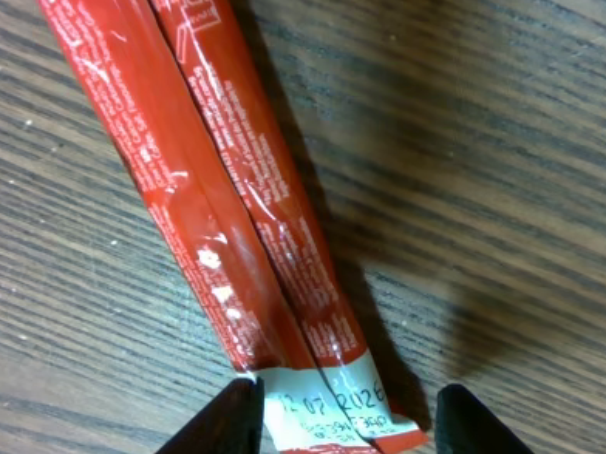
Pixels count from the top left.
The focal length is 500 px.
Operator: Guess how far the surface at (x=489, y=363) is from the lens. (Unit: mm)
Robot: 98 mm
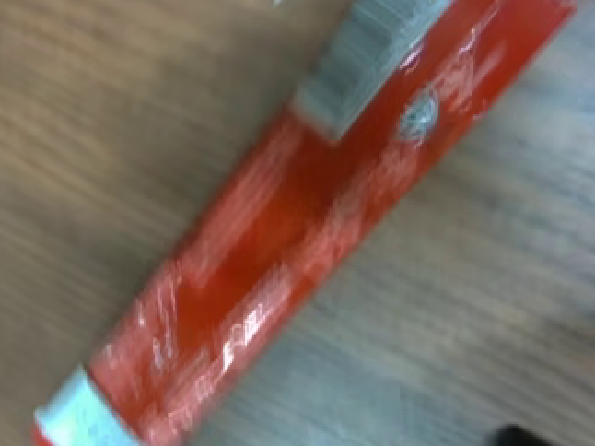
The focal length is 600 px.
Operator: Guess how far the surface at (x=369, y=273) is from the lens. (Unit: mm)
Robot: 128 mm
